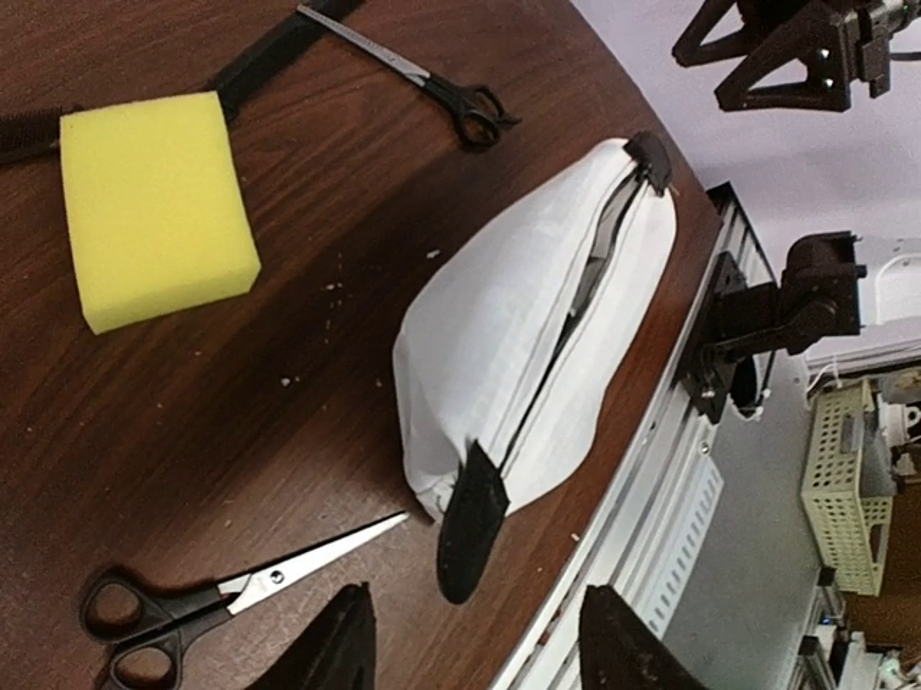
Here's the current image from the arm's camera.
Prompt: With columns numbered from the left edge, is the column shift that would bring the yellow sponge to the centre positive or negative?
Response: positive

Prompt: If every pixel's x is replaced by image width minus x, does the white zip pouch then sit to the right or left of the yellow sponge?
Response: left

